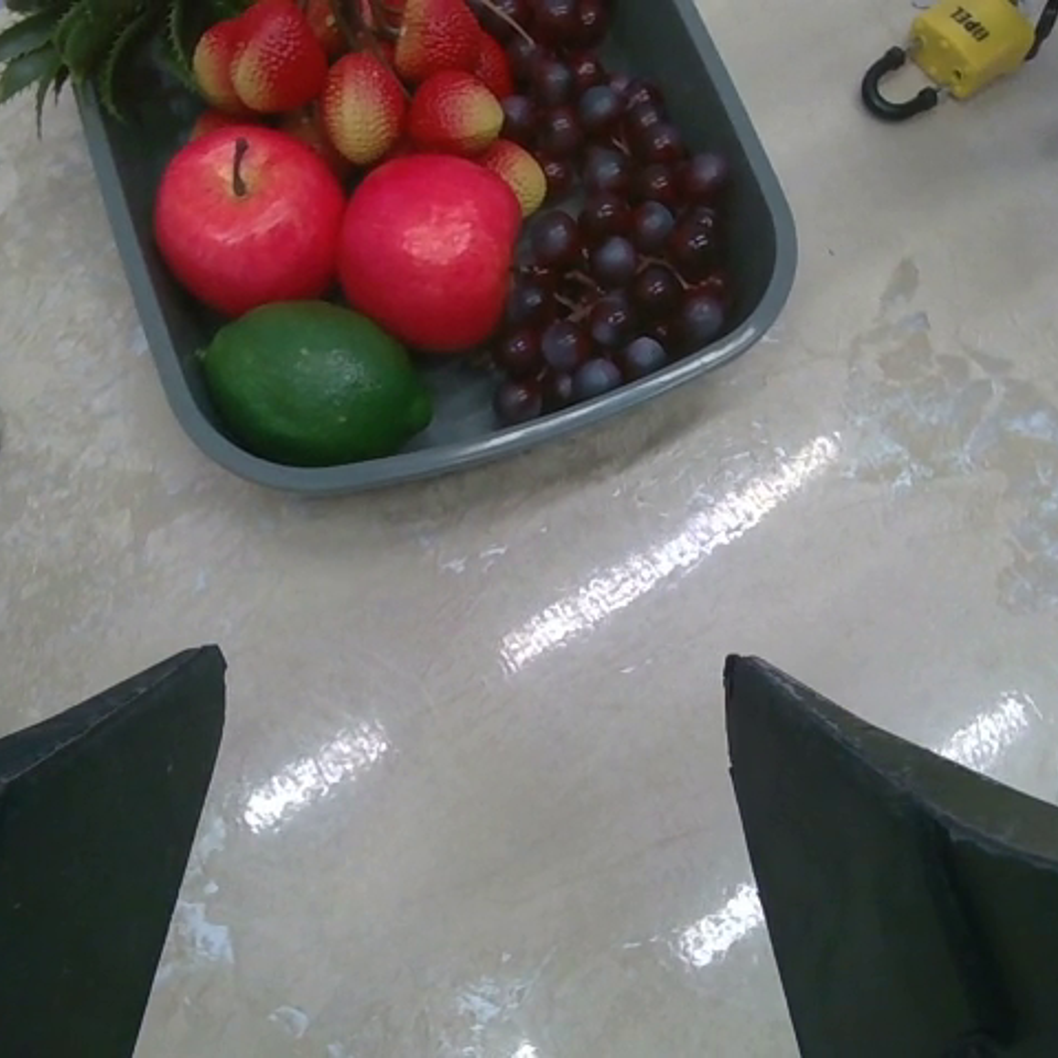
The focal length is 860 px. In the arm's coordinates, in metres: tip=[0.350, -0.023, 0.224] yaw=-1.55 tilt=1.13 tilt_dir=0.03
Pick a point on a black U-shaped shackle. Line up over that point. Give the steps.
Black U-shaped shackle: at (889, 111)
Where the gripper would land: (504, 745)
Offset right in the image: about 0.189 m
Offset up in the image: about 0.304 m
Image right, in the arm's axes = (cos(yaw), sin(yaw)) = (cos(-1.55), sin(-1.55)) = (0.021, -1.000)
Image up, in the arm's axes = (-sin(yaw), cos(yaw)) = (1.000, 0.021)
Move = offset right * image right + offset up * image up = 0.189 * (0.021, -1.000) + 0.304 * (1.000, 0.021) = (0.308, -0.183) m
New position = tip + move = (0.350, -0.023) + (0.308, -0.183) = (0.658, -0.206) m
Length of the move = sqrt(0.308^2 + (-0.183)^2) = 0.358 m
Lined up to begin with (within 0.02 m)? 0.358 >= 0.02, so no
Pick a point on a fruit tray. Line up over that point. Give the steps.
Fruit tray: at (660, 42)
Where the gripper would land: (504, 745)
Offset right in the image: about 0.070 m
Offset up in the image: about 0.305 m
Image right, in the arm's axes = (cos(yaw), sin(yaw)) = (cos(-1.55), sin(-1.55)) = (0.021, -1.000)
Image up, in the arm's axes = (-sin(yaw), cos(yaw)) = (1.000, 0.021)
Move = offset right * image right + offset up * image up = 0.070 * (0.021, -1.000) + 0.305 * (1.000, 0.021) = (0.306, -0.064) m
New position = tip + move = (0.350, -0.023) + (0.306, -0.064) = (0.656, -0.087) m
Length of the move = sqrt(0.306^2 + (-0.064)^2) = 0.313 m
Lined up to begin with (within 0.02 m)? 0.313 >= 0.02, so no
